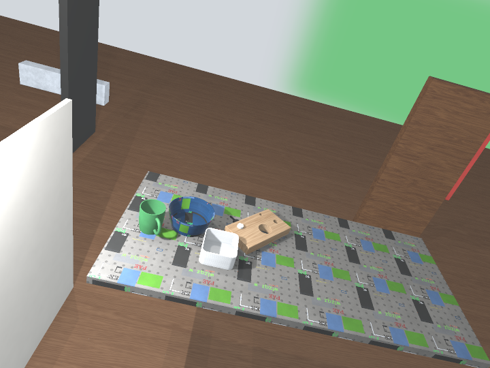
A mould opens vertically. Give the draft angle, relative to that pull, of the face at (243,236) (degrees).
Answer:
90
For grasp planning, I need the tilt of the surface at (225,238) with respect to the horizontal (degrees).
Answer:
90
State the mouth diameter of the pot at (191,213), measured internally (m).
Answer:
0.146
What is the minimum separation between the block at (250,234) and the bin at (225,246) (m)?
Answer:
0.014
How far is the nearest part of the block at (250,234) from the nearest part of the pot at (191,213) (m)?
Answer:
0.050
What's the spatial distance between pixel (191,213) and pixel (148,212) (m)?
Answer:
0.155
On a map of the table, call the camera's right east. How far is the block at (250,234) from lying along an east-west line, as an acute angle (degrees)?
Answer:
43
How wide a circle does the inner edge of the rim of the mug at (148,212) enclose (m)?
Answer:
0.072
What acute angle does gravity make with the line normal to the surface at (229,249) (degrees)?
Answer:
1
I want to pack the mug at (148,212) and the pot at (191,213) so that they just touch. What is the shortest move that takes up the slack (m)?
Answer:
0.015
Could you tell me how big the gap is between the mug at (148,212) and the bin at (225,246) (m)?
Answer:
0.129
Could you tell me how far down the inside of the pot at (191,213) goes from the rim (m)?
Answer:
0.057
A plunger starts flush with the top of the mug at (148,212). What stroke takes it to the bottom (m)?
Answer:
0.081
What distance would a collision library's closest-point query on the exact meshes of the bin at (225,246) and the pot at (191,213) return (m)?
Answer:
0.011
